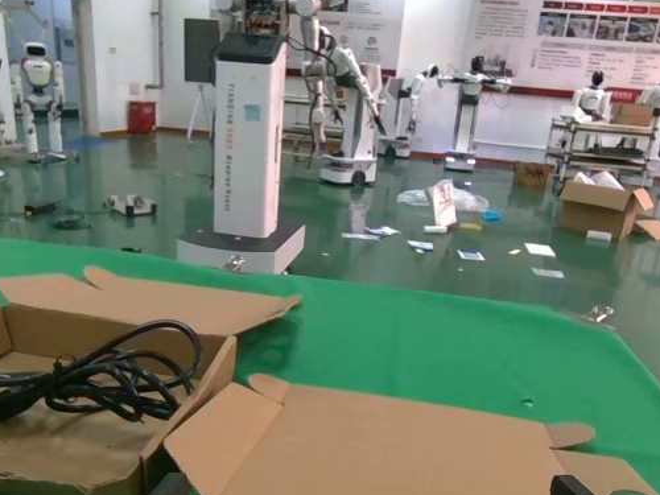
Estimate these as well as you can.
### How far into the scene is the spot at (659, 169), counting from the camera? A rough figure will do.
~6.1 m

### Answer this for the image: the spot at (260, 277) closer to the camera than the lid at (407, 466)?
no

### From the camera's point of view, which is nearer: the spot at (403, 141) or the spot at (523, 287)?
the spot at (523, 287)

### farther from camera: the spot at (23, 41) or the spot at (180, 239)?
the spot at (23, 41)

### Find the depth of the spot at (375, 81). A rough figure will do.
~6.0 m

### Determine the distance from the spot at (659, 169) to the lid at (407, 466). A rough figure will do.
~7.0 m

